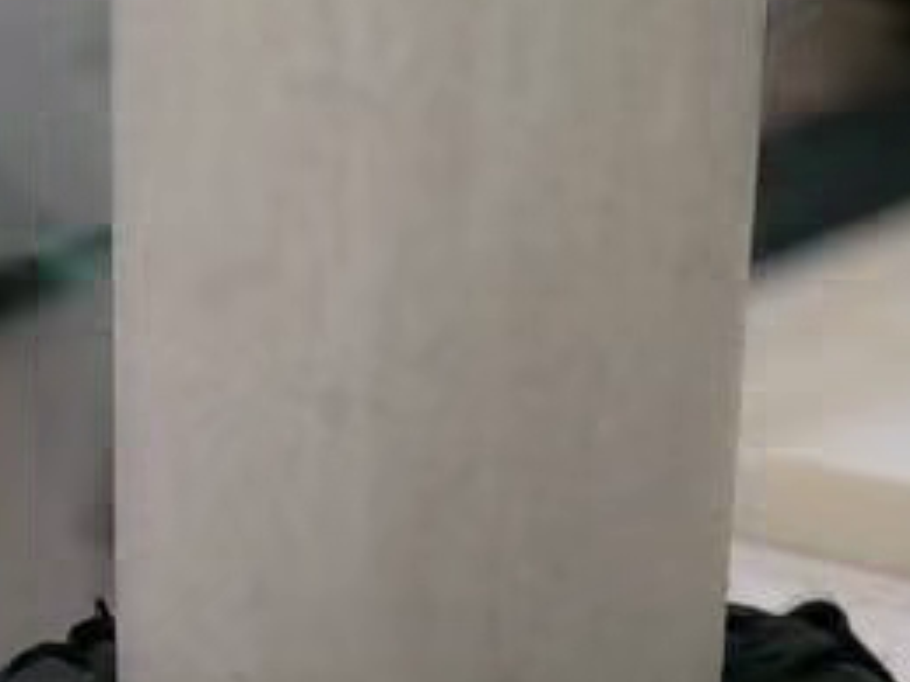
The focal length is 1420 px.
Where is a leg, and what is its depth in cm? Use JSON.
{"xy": [442, 466], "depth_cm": 6.5}
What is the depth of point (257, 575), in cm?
6.8
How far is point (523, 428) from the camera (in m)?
0.065
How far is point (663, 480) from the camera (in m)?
0.068
